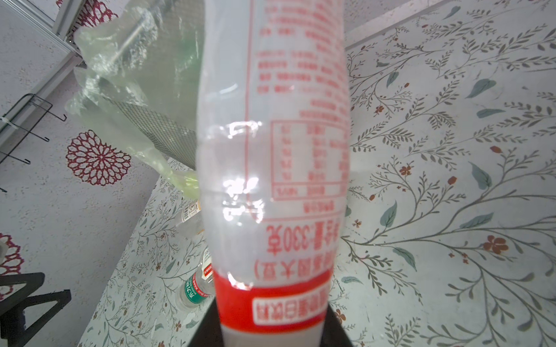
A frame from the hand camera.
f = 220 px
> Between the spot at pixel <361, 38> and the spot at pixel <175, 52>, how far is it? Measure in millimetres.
448 mm
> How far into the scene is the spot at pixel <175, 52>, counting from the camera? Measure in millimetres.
151 mm
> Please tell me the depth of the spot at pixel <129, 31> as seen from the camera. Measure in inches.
5.5 in
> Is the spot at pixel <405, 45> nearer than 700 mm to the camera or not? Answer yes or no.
yes
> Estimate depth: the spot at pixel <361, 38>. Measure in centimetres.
47.1 cm
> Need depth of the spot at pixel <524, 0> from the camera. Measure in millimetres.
301 mm
